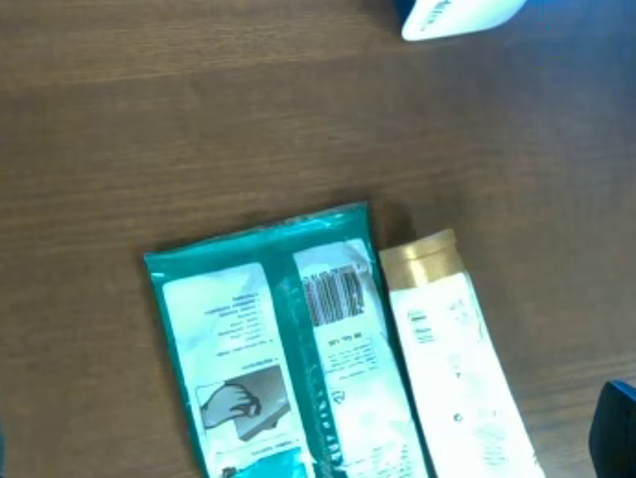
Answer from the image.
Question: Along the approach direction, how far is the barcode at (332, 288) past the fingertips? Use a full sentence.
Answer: In the pointing direction, the distance still to close between the jaws and the barcode at (332, 288) is 24.2 cm.

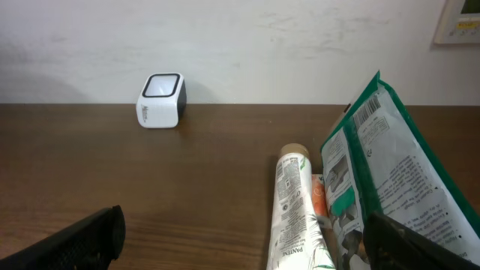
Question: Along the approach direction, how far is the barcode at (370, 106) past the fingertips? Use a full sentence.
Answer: In the pointing direction, the distance still to close between the jaws and the barcode at (370, 106) is 19.0 cm.

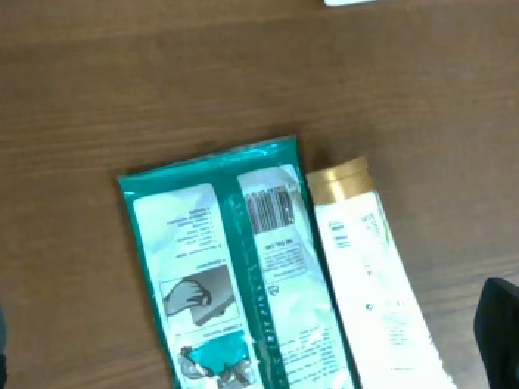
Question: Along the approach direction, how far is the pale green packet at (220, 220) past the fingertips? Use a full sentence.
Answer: In the pointing direction, the distance still to close between the jaws and the pale green packet at (220, 220) is 22.7 cm.

